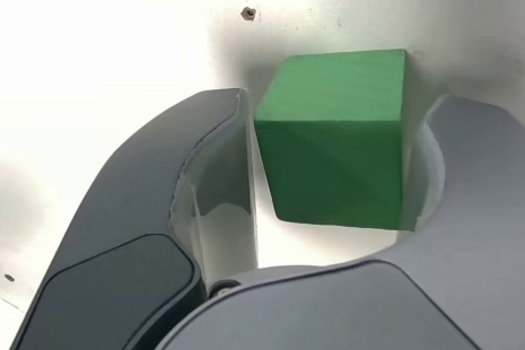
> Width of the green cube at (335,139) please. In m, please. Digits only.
0.038
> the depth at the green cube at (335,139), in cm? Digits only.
11.3
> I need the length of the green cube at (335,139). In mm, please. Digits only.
55
